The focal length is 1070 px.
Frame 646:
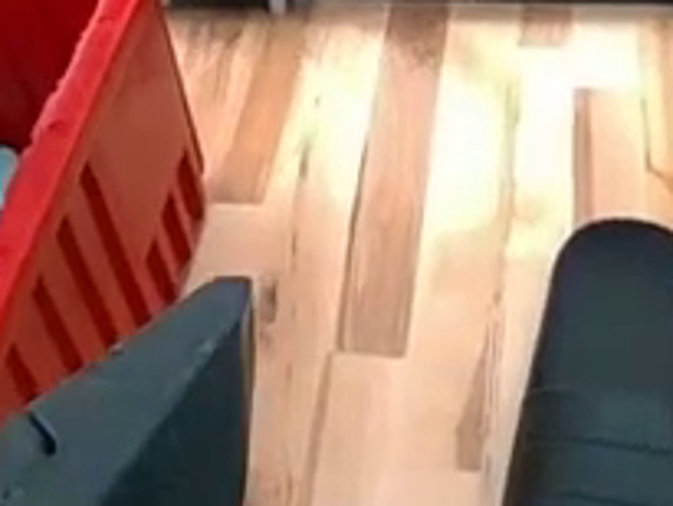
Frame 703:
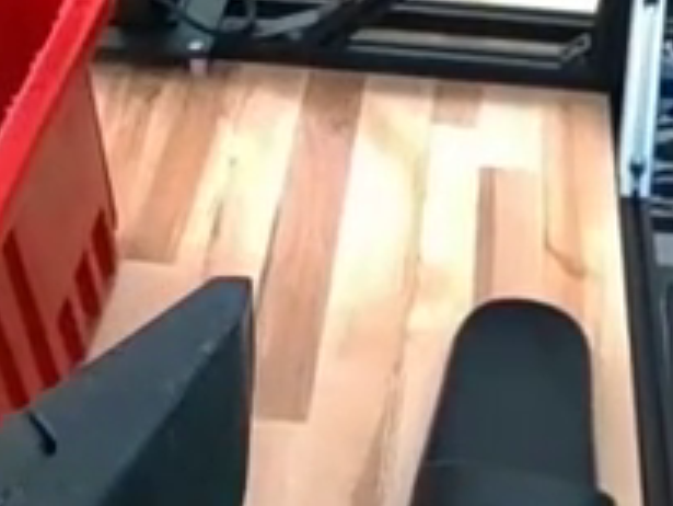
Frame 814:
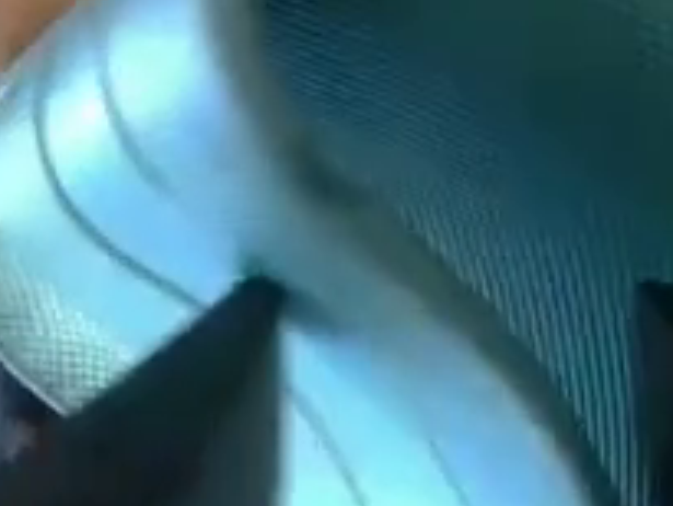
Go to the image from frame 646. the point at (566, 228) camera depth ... 25 inches
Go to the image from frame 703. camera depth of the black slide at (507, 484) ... 20 inches
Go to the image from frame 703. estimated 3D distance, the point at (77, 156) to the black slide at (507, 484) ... 11 inches
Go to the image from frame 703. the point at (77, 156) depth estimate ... 22 inches
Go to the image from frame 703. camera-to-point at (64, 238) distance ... 22 inches
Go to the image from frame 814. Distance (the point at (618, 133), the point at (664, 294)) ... 1 inch
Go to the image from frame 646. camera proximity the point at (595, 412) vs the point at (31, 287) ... the point at (31, 287)
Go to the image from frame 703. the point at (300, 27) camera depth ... 31 inches
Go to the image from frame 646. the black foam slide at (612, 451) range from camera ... 18 inches
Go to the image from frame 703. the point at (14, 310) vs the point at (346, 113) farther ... the point at (346, 113)
